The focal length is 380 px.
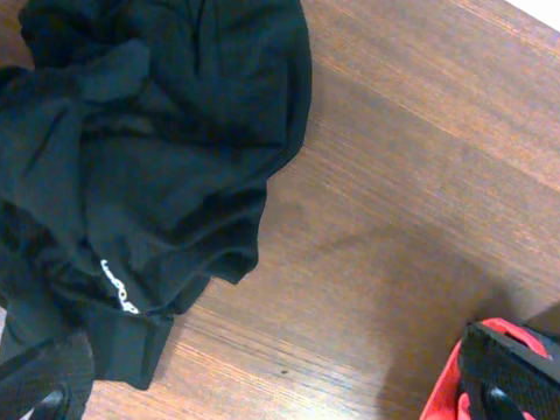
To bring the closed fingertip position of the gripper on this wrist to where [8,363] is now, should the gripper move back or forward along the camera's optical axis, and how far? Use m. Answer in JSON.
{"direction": "back", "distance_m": 0.024}

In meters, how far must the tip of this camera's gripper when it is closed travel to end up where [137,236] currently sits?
0.177

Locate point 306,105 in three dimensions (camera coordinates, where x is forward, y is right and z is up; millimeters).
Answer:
(332, 23, 91)

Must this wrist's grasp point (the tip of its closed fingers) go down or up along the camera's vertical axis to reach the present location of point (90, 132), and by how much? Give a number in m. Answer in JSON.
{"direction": "up", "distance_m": 0.083}

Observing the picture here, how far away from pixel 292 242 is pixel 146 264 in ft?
0.434

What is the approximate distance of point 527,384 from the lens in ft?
0.229

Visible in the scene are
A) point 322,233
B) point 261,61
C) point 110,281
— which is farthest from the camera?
point 322,233

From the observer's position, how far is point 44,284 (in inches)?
10.60

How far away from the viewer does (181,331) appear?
328 millimetres

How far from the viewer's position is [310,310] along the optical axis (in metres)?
0.343

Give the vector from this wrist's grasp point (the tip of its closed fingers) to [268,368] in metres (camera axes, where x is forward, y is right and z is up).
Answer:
(0.242, -0.009, -0.107)

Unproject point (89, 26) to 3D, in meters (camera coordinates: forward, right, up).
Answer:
(0.309, -0.157, 0.151)

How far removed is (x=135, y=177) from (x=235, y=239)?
0.084 metres

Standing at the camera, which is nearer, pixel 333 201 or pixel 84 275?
pixel 84 275

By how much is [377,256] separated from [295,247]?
7.7 cm

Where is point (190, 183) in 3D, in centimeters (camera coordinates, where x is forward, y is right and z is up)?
(27.0, -6.3, 1.9)

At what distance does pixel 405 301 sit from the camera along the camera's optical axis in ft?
1.162

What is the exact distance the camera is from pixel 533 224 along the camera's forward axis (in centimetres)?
37.2

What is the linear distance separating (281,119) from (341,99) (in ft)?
0.231

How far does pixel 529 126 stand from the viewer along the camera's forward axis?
1.228ft

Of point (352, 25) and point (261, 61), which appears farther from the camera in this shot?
point (352, 25)

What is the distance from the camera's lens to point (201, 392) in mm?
329

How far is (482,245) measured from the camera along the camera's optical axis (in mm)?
365

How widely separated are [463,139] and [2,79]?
385 millimetres

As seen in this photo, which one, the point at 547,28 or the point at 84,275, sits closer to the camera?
the point at 84,275

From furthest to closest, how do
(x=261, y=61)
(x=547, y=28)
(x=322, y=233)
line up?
(x=547, y=28)
(x=322, y=233)
(x=261, y=61)

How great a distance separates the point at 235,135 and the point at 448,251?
22.7 centimetres
